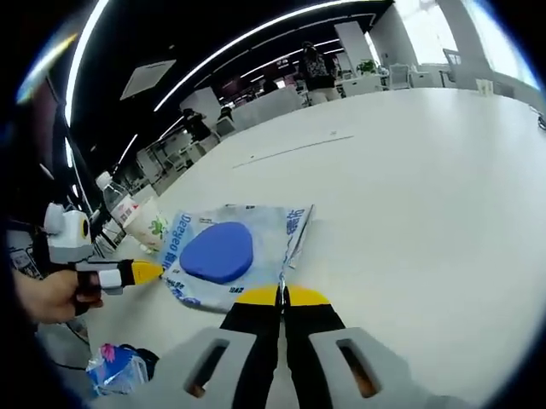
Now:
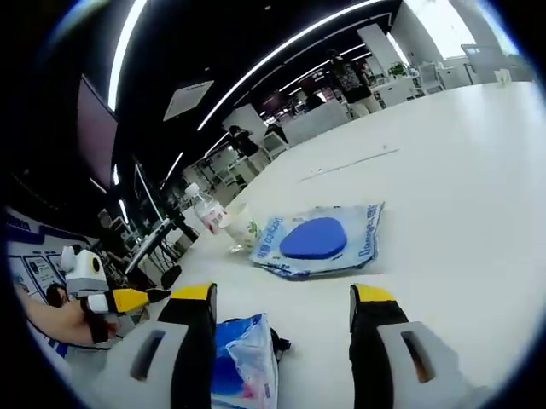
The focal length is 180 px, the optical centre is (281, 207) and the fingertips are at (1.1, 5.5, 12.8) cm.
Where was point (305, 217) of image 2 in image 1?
[214, 219]
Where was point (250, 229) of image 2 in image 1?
[153, 230]
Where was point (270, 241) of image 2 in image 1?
[175, 248]
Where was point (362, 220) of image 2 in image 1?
[279, 233]
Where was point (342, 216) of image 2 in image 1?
[255, 222]
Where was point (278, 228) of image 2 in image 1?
[185, 231]
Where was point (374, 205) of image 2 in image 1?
[298, 211]
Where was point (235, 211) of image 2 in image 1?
[143, 206]
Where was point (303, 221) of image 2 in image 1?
[211, 223]
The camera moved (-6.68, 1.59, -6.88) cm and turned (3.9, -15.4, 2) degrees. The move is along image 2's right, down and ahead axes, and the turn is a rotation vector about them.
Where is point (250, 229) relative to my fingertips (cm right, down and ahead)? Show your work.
Match in image 1: (153, 230)
Lens distortion: too large to triangulate
Depth by eye ≈ 32.6 cm
Right of the camera = (x - centre x) * depth / focal length = (250 - 281) * 32.6 / 180 = -5.6 cm
Down from the camera = (y - centre y) * depth / focal length = (229 - 207) * 32.6 / 180 = 4.0 cm
Offset = (right, down, depth) - fingertips = (-5.6, 4.0, 32.6) - (1.1, 5.5, 12.8) = (-6.7, -1.5, 19.8) cm
If I closed now, would that point be between the fingertips? no
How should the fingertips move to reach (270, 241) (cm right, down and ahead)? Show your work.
Match in image 1: (175, 248)
Lens distortion: too large to triangulate
Depth by eye ≈ 31.7 cm
Right of the camera = (x - centre x) * depth / focal length = (270 - 281) * 31.7 / 180 = -1.9 cm
Down from the camera = (y - centre y) * depth / focal length = (241 - 207) * 31.7 / 180 = 6.0 cm
Offset = (right, down, depth) - fingertips = (-1.9, 6.0, 31.7) - (1.1, 5.5, 12.8) = (-3.0, 0.5, 18.9) cm
If I closed now, would that point be between the fingertips? no
